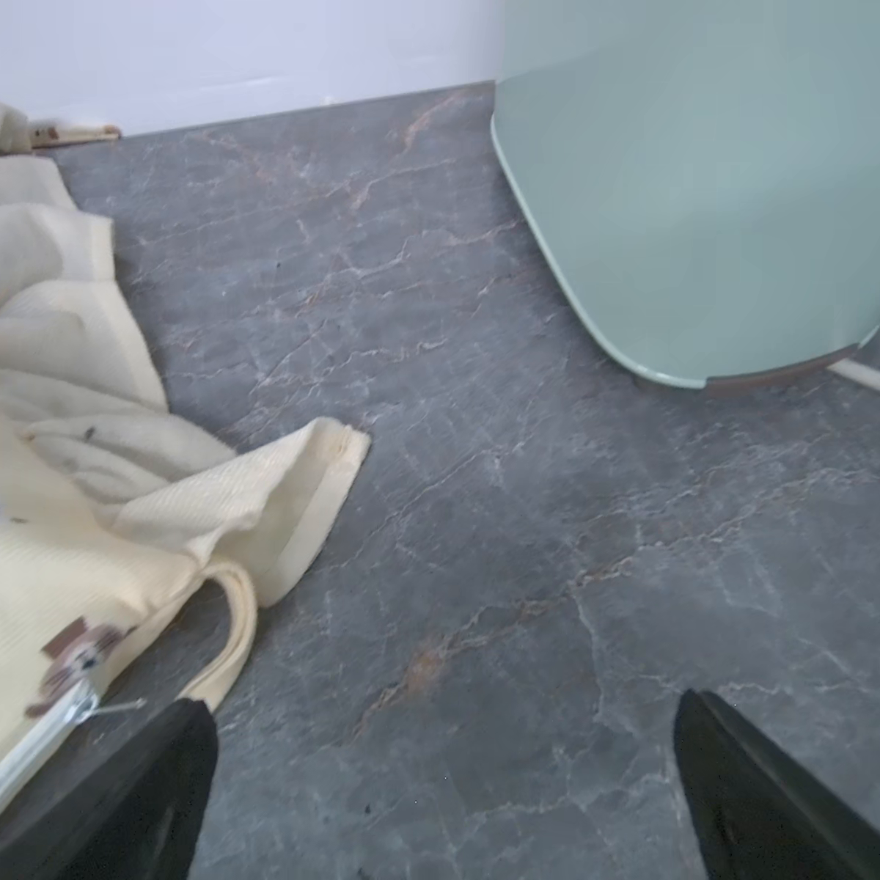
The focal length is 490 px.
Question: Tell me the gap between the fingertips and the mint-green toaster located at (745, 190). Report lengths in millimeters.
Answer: 155

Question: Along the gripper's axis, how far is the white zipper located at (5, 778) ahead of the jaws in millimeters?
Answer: 15

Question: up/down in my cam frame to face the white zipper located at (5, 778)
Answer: down

